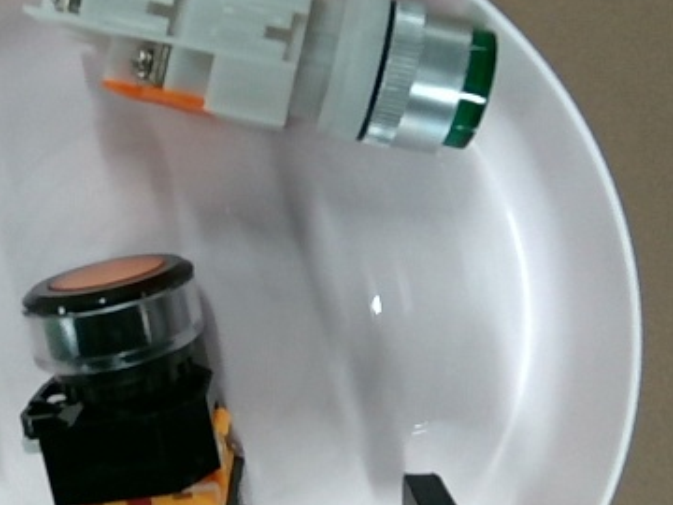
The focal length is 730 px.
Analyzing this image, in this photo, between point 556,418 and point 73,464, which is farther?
point 556,418

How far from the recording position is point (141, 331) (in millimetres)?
133

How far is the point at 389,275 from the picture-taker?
16.3cm

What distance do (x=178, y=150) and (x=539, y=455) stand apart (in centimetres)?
10.2

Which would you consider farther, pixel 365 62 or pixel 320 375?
pixel 320 375

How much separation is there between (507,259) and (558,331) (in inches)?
0.73

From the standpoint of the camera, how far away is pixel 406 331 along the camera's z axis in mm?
165

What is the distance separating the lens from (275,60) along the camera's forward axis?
0.121m

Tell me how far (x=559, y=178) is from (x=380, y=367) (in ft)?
0.182

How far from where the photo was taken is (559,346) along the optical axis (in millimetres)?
161

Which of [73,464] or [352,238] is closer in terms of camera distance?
[73,464]

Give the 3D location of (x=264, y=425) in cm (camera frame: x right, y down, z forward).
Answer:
(-1.7, 4.0, 16.7)

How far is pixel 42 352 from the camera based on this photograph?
0.134 meters

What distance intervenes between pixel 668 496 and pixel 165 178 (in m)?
0.134

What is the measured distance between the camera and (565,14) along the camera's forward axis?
15.9 centimetres

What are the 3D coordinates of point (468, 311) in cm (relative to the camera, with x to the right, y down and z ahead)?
(2.8, 1.3, 16.4)

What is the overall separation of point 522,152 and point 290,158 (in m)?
0.048

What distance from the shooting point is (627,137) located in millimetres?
163

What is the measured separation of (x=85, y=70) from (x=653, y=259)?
0.429ft

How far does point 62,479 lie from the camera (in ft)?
0.450

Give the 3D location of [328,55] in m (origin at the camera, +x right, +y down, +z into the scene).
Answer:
(-0.002, -0.034, 0.126)
